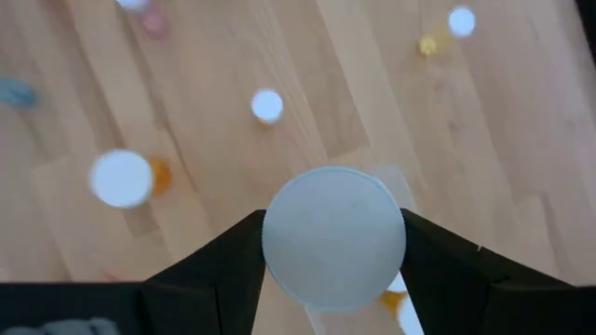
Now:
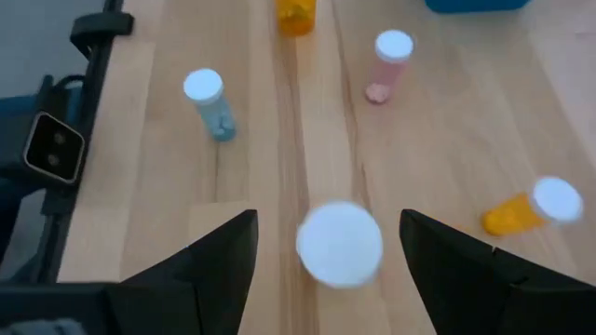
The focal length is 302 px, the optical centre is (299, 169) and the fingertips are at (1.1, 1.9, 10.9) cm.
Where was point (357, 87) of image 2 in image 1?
[134, 21]
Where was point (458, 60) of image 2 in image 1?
out of view
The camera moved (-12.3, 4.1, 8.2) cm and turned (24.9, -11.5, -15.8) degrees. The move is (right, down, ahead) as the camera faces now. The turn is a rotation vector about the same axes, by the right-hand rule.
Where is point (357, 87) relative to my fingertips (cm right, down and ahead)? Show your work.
In image 1: (134, 21)
Lens distortion: small
Corrected for the turn = (134, 21) rotated by (-24.9, 11.5, 15.8) degrees = (241, 142)
Shift in x = 241 - 357 = -116 px
Pixels from centre = 241 - 299 = -58 px
Depth = (focal length · move right - pixels from centre · move ahead) / shift = (302 · (-12.3) - (-58) · 8.2) / (-116) = (-3714.6 - (-475.6)) / (-116) = -3239 / (-116) = 27.9 cm
Right of the camera = (x - centre x) · depth / focal length = (357 - 299) · 27.9 / 302 = 5.4 cm
Down from the camera = (y - centre y) · depth / focal length = (87 - 169) · 27.9 / 302 = -7.6 cm
Offset = (right, down, depth) - fingertips = (5.4, -7.6, 27.9) - (1.1, 1.9, 10.9) = (4.3, -9.5, 17.0) cm
Would the fingertips close on that exact spot? no
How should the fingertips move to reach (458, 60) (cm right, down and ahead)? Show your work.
In image 1: out of view, so can't triangulate
Depth ≈ 28.8 cm
Right of the camera = (x - centre x) · depth / focal length = (458 - 299) · 28.8 / 302 = 15.2 cm
Down from the camera = (y - centre y) · depth / focal length = (60 - 169) · 28.8 / 302 = -10.4 cm
Offset = (right, down, depth) - fingertips = (15.2, -10.4, 28.8) - (1.1, 1.9, 10.9) = (14.1, -12.3, 17.9) cm
Would the fingertips close on that exact spot? no
